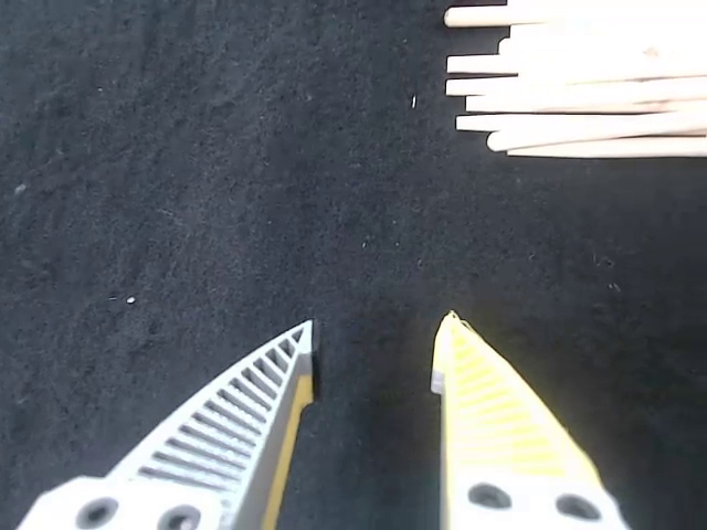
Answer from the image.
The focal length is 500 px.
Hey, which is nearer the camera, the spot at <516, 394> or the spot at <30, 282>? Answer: The spot at <516, 394>
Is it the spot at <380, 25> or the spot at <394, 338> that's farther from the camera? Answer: The spot at <380, 25>
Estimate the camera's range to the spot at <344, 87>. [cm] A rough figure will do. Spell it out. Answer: Seventeen centimetres
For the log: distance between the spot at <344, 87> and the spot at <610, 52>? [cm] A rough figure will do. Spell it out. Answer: Eight centimetres
